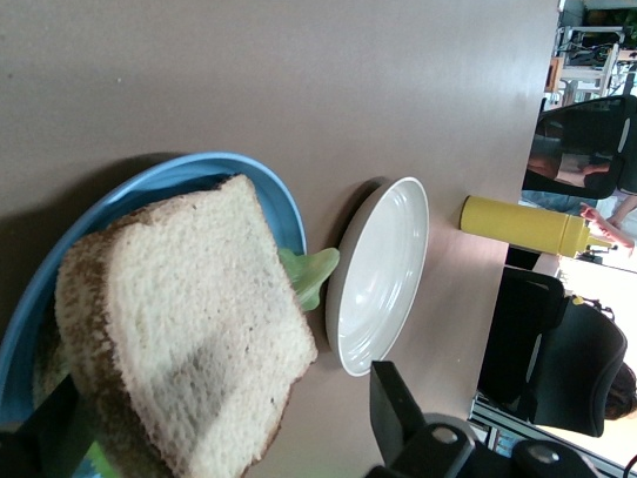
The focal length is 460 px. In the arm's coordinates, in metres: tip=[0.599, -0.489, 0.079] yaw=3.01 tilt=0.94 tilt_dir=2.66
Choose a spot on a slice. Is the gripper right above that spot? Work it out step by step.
Slice: at (188, 340)
Spot straight below the gripper: (217, 361)
Error right in the picture ≈ -0.009 m
Error up in the picture ≈ 0.013 m
Picture right, in the arm's axes = (cos(yaw), sin(yaw)) = (cos(3.01), sin(3.01)) = (-0.991, 0.131)
Picture up, in the arm's axes = (-sin(yaw), cos(yaw)) = (-0.131, -0.991)
Move = error right × picture right + error up × picture up = -0.009 × (-0.991, 0.131) + 0.013 × (-0.131, -0.991) = (0.007, -0.014) m
Goal = tip + move = (0.599, -0.489) + (0.007, -0.014) = (0.606, -0.503) m
Distance to move = √(0.007² + (-0.014)²) = 0.016 m
Lined up (within 0.02 m)? 0.016 < 0.02, so yes
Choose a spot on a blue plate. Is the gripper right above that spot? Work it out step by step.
Blue plate: at (188, 173)
Spot straight below the gripper: (217, 361)
Error right in the picture ≈ 0.044 m (measured in the arm's xy plane; from this camera angle, the point appears left of the landing spot)
Error up in the picture ≈ 0.052 m
Picture right, in the arm's axes = (cos(yaw), sin(yaw)) = (cos(3.01), sin(3.01)) = (-0.991, 0.131)
Picture up, in the arm's axes = (-sin(yaw), cos(yaw)) = (-0.131, -0.991)
Move = error right × picture right + error up × picture up = 0.044 × (-0.991, 0.131) + 0.052 × (-0.131, -0.991) = (-0.050, -0.046) m
Goal = tip + move = (0.599, -0.489) + (-0.050, -0.046) = (0.549, -0.535) m
Distance to move = √((-0.050)² + (-0.046)²) = 0.068 m
Lined up (within 0.02 m)? 0.068 ≥ 0.02, so no
